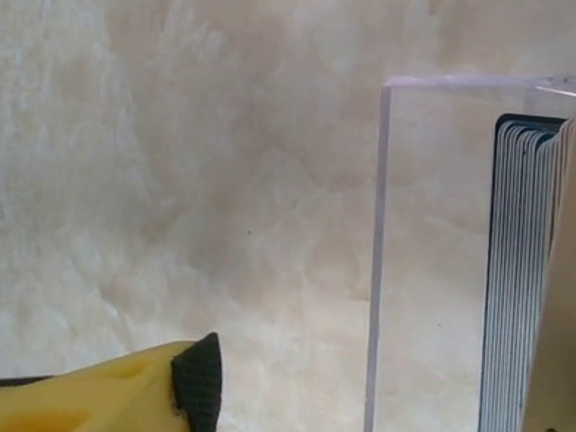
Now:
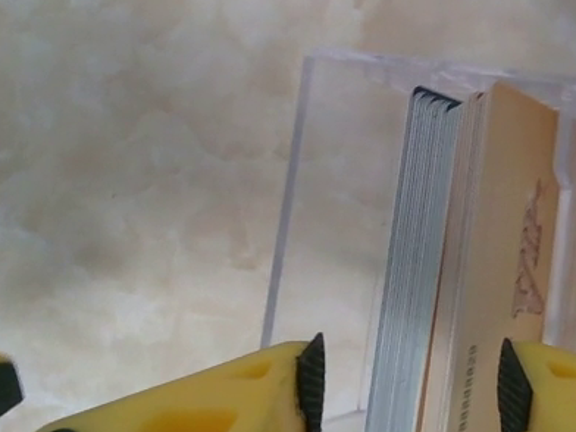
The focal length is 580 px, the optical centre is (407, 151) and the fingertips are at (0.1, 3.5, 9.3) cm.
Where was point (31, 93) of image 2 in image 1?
[182, 145]
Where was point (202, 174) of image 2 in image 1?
[315, 207]
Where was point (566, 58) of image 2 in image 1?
out of view
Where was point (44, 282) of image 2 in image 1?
[211, 313]
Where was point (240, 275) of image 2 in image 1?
[357, 306]
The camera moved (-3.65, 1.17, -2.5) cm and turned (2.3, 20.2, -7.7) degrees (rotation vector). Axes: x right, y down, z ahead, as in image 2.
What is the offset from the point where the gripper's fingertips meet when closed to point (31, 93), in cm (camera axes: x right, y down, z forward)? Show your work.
Same point in image 1: (182, 145)
Lens distortion: small
Without the rotation = (182, 145) rotated by (-2.3, -20.2, 7.7) degrees = (-101, 116)
Disparity in x = -101 - 31 = -132 px
Pixels from centre = -101 - 407 = -508 px
Depth = (focal length · move right - pixels from centre · move ahead) / disparity = (580 · (-3.65) - (-508) · (-2.5)) / (-132) = (-2117 - 1270) / (-132) = -3387 / (-132) = 25.7 cm
Right of the camera ≈ -16.9 cm
Down from the camera ≈ -2.6 cm
Offset = (right, down, depth) - fingertips = (-16.9, -2.6, 25.7) - (0.1, 3.5, 9.3) = (-17.0, -6.1, 16.4) cm
Between the fingers? no
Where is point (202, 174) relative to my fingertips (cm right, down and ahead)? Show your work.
Same point in image 1: (315, 207)
Lens distortion: small
Without the rotation = (315, 207) rotated by (-2.3, -20.2, 7.7) degrees = (72, 210)
Disparity in x = 72 - 202 = -130 px
Pixels from centre = 72 - 407 = -335 px
Depth = (focal length · move right - pixels from centre · move ahead) / disparity = (580 · (-3.65) - (-335) · (-2.5)) / (-130) = (-2117 - 837.5) / (-130) = -2954.5 / (-130) = 22.7 cm
Right of the camera = (x - centre x) · depth / focal length = (202 - 407) · 22.7 / 580 = -8.0 cm
Down from the camera = (y - centre y) · depth / focal length = (174 - 151) · 22.7 / 580 = 0.9 cm
Offset = (right, down, depth) - fingertips = (-8.0, 0.9, 22.7) - (0.1, 3.5, 9.3) = (-8.1, -2.6, 13.4) cm
Between the fingers? no
